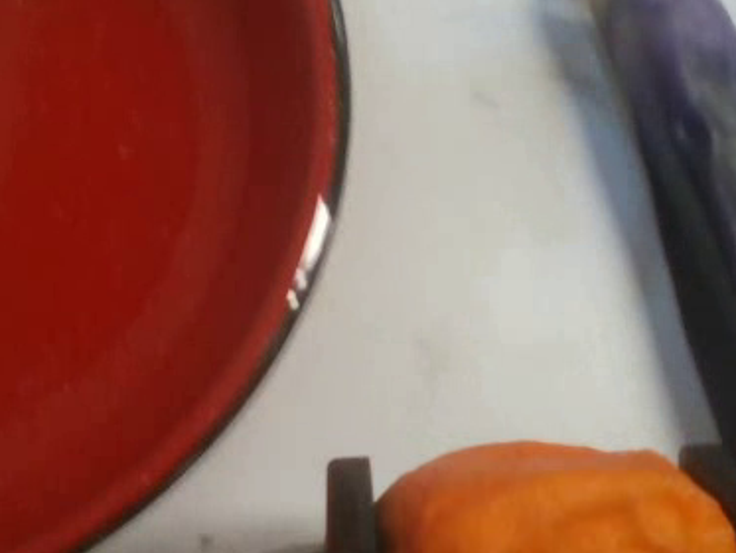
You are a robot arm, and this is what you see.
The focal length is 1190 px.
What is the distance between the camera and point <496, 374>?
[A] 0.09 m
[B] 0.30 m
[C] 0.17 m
B
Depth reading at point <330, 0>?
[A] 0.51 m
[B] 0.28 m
B
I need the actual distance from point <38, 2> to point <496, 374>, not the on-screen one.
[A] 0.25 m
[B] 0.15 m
B
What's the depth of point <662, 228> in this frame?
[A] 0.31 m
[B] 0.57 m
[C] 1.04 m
A
